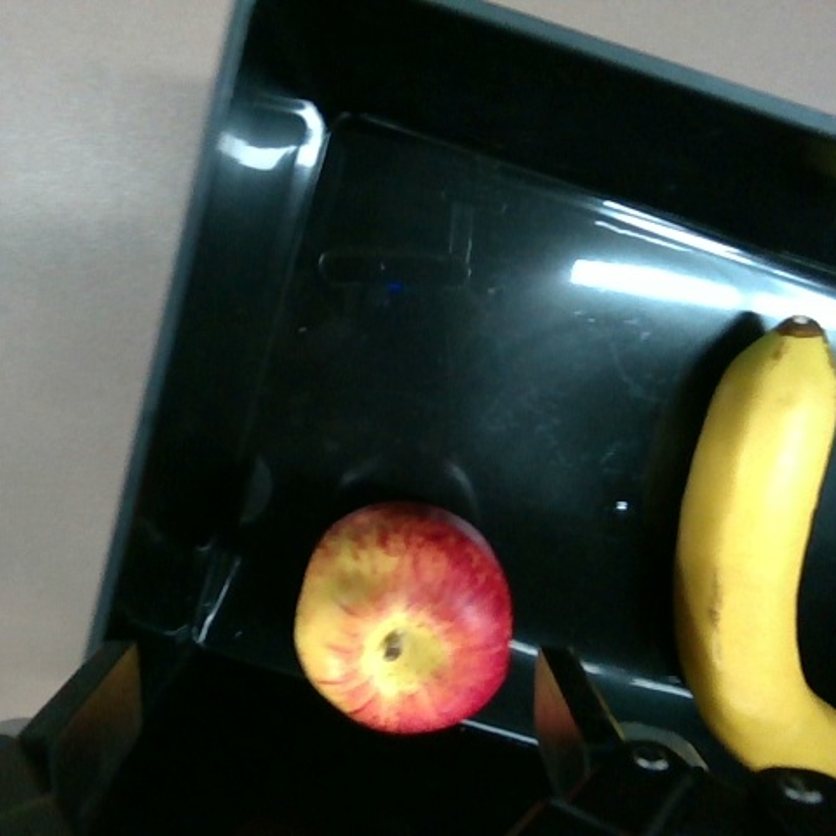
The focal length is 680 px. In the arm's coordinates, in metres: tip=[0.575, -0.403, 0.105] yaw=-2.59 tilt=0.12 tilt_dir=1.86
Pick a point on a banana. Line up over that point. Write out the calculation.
Banana: pixel (763, 451)
Where the gripper would land: (350, 602)
Gap right in the picture: about 0.135 m
Gap up in the picture: about 0.039 m
Picture right, in the arm's axes = (cos(yaw), sin(yaw)) = (cos(-2.59), sin(-2.59)) = (-0.852, -0.524)
Picture up, in the arm's axes = (-sin(yaw), cos(yaw)) = (0.524, -0.852)
Move = gap right * picture right + gap up * picture up = 0.135 * (-0.852, -0.524) + 0.039 * (0.524, -0.852) = (-0.095, -0.104) m
New position = tip + move = (0.575, -0.403) + (-0.095, -0.104) = (0.480, -0.507) m
Length of the move = sqrt((-0.095)^2 + (-0.104)^2) = 0.141 m
Lined up to begin with (within 0.02 m)? 0.141 >= 0.02, so no
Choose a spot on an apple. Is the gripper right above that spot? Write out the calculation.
Apple: pixel (403, 627)
Where the gripper would land: (350, 602)
Gap right in the picture: about 0.016 m
Gap up in the picture: about -0.008 m
Picture right, in the arm's axes = (cos(yaw), sin(yaw)) = (cos(-2.59), sin(-2.59)) = (-0.852, -0.524)
Picture up, in the arm's axes = (-sin(yaw), cos(yaw)) = (0.524, -0.852)
Move = gap right * picture right + gap up * picture up = 0.016 * (-0.852, -0.524) + (-0.008) * (0.524, -0.852) = (-0.018, -0.002) m
New position = tip + move = (0.575, -0.403) + (-0.018, -0.002) = (0.557, -0.405) m
Length of the move = sqrt((-0.018)^2 + (-0.002)^2) = 0.018 m
Lined up (within 0.02 m)? 0.018 < 0.02, so yes
